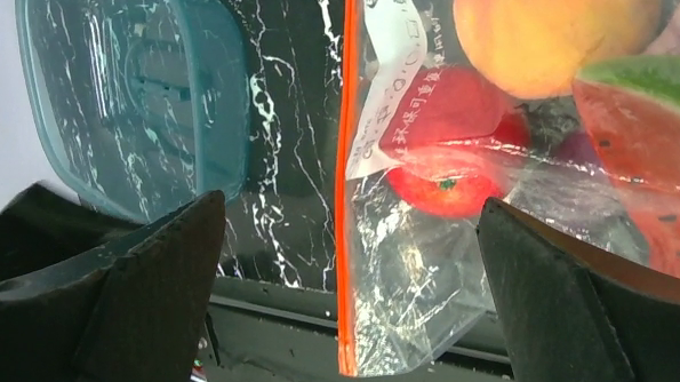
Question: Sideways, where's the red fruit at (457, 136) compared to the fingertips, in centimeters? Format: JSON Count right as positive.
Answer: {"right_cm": 5}

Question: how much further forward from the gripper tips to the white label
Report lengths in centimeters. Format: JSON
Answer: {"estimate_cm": 12}

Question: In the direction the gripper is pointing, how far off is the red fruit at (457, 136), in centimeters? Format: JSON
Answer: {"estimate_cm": 6}

